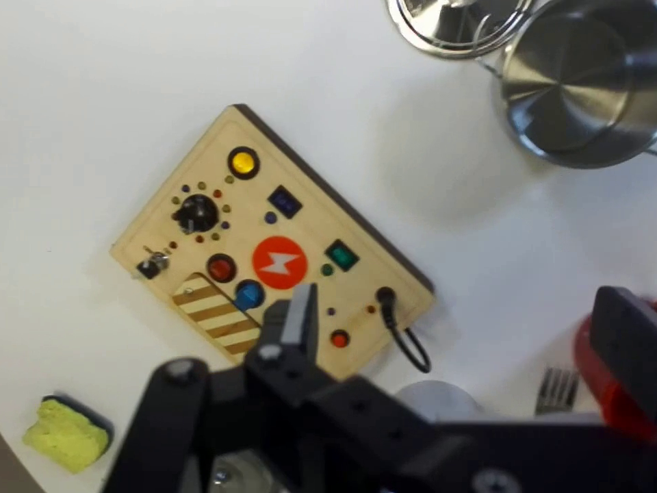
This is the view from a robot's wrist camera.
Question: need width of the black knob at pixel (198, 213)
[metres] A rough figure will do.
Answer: That'd be about 0.03 metres.

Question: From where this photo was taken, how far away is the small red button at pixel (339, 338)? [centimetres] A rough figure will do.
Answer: That's 36 centimetres.

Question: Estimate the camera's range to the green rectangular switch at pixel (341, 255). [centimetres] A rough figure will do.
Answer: It's 35 centimetres away.

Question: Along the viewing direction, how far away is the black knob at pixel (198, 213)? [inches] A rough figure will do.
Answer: 14 inches from the camera.

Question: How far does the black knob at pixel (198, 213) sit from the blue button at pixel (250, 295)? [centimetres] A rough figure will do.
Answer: Close to 7 centimetres.

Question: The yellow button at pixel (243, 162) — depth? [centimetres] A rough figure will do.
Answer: Depth: 34 centimetres.

